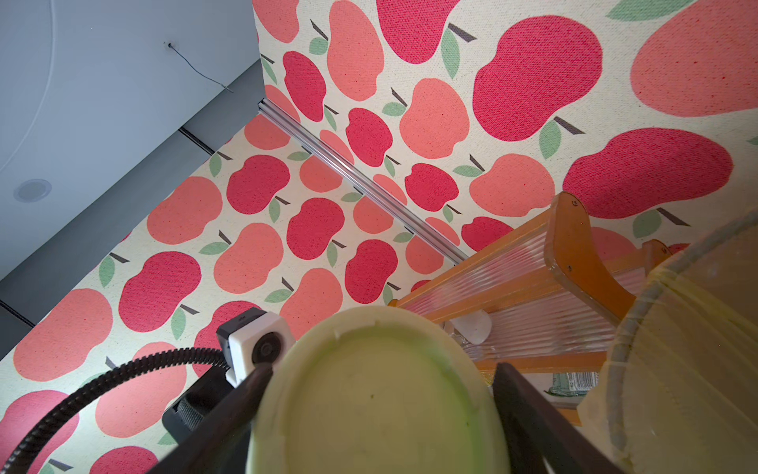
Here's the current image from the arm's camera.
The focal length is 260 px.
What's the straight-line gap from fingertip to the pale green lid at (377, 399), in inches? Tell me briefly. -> roughly 0.3 inches
